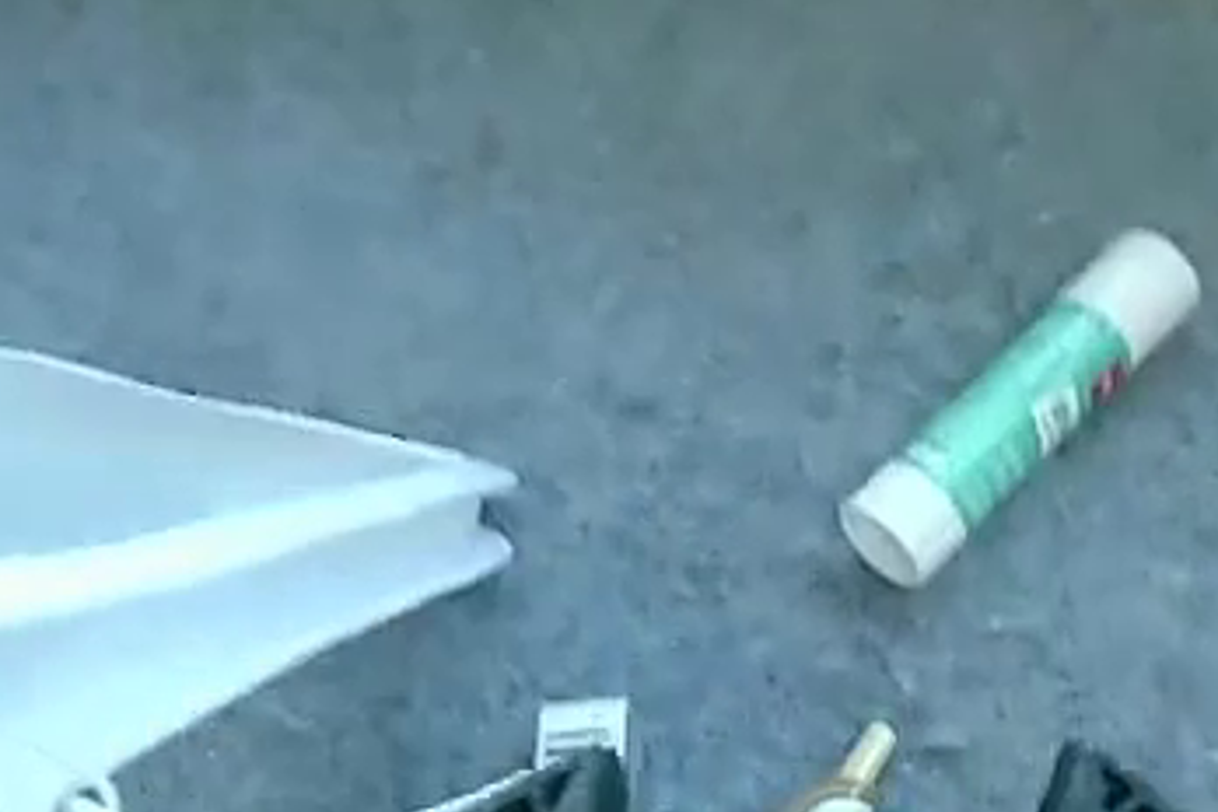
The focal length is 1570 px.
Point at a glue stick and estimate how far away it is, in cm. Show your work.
Pixel: (1100, 330)
Endpoints: (988, 372), (1059, 444)
Size in pixels = sqrt((1059 - 988)**2 + (444 - 372)**2) = 101 px
Real size ~ 1.8 cm
Depth = focal length * real size / size in pixels = 1570 * 1.8 / 101 = 28.0 cm
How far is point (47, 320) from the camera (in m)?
0.36
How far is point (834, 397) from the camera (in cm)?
31.1
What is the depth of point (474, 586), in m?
0.30
